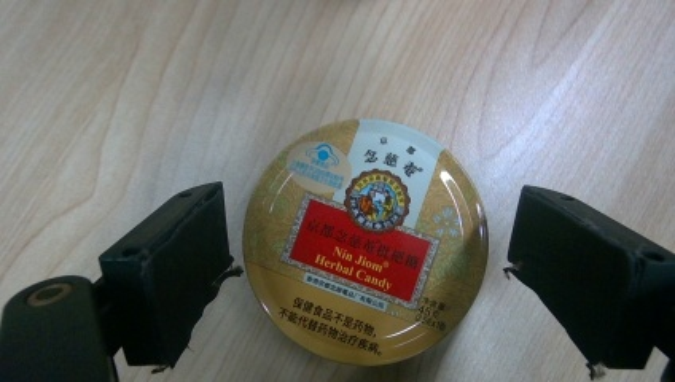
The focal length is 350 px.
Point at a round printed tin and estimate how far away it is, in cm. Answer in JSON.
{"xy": [366, 226], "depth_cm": 9.8}
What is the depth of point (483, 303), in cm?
11.9
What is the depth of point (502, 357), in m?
0.117
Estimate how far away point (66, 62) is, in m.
0.130
